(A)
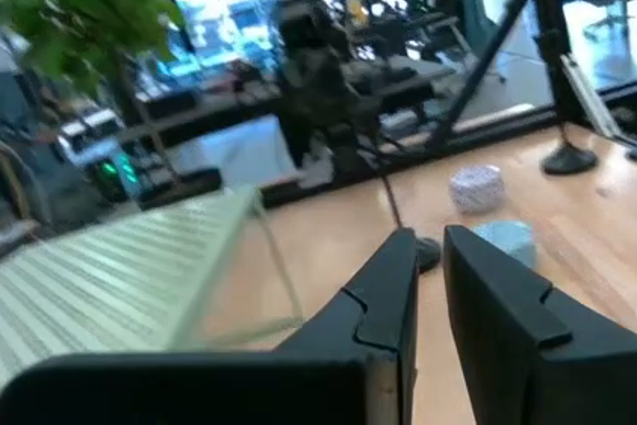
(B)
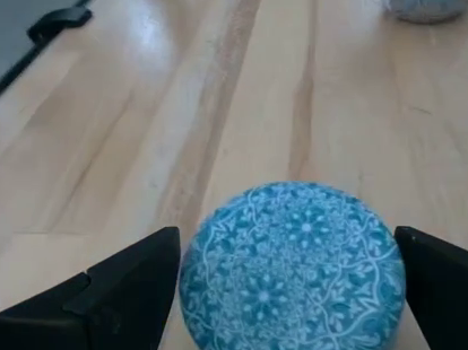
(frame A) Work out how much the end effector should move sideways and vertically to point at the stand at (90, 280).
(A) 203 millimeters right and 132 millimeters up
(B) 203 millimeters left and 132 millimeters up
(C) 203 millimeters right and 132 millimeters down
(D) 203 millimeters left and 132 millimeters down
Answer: (D)
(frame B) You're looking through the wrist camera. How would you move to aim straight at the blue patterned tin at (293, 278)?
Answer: 1 millimeter right and 2 millimeters down.
